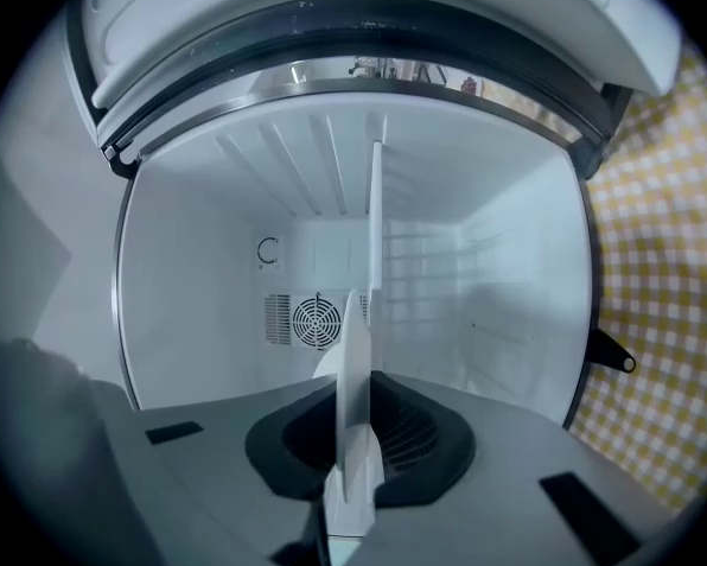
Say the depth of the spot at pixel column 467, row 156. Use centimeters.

12.3 cm

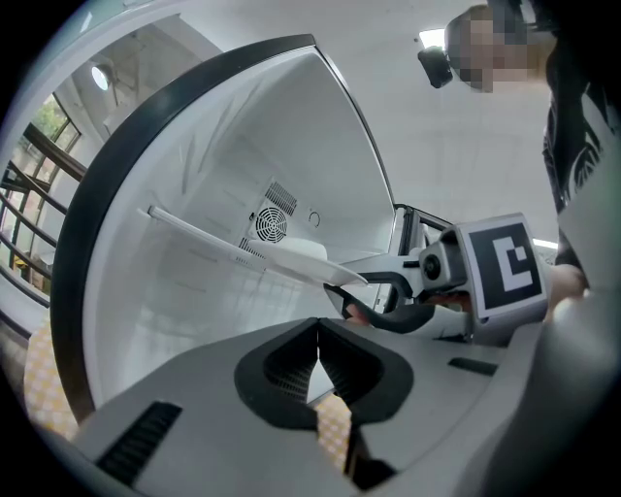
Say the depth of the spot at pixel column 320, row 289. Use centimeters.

37.8 cm

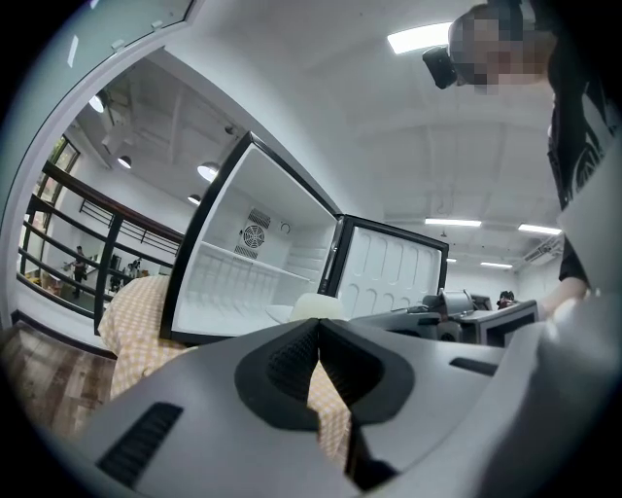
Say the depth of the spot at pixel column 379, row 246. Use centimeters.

47.8 cm

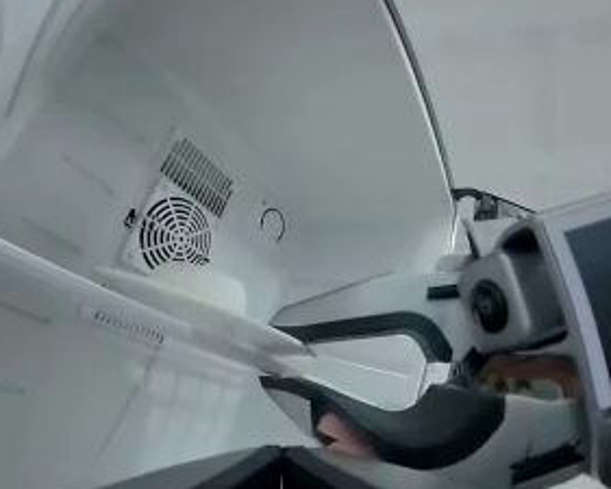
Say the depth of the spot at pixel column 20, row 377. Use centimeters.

18.5 cm

